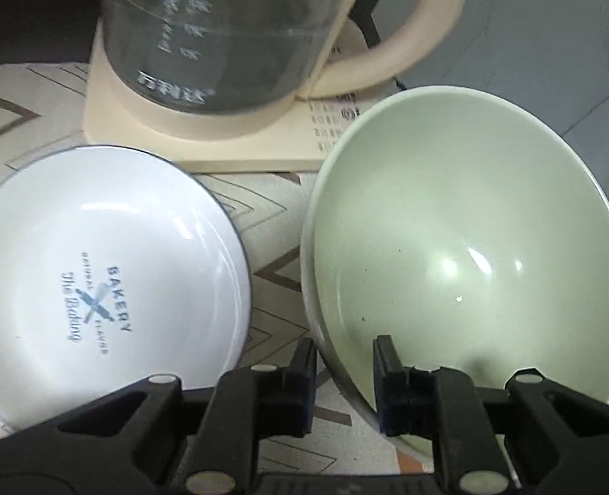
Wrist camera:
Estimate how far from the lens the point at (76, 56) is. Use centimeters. About 31.3 centimeters
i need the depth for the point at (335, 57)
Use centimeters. About 36.1 centimeters
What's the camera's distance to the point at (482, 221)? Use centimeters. About 21.5 centimeters
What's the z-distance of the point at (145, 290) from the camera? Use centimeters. About 27.0 centimeters
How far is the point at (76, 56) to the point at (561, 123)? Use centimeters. About 84.4 centimeters
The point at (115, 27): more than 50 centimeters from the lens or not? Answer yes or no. No
